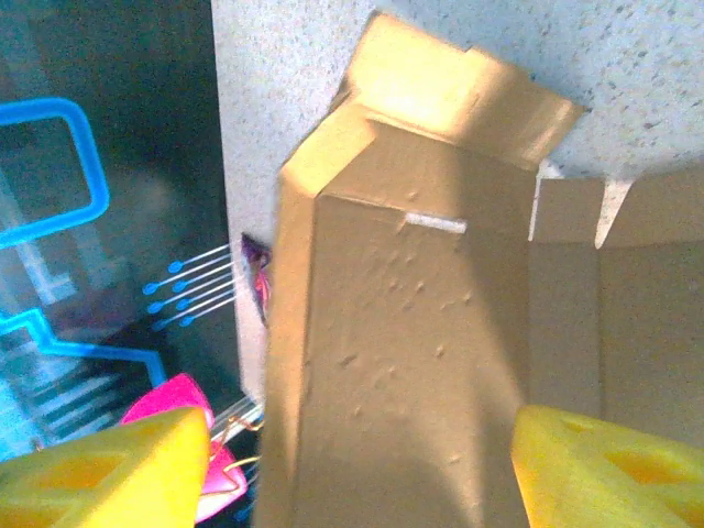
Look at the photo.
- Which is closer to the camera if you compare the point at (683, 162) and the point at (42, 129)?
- The point at (683, 162)
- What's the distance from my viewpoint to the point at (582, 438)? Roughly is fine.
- 7 cm
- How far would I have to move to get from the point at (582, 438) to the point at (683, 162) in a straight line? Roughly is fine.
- 21 cm
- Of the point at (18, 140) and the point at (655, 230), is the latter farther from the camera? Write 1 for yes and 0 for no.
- 0
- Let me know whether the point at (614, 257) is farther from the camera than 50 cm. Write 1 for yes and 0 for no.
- 0
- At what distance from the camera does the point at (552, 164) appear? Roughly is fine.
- 26 cm
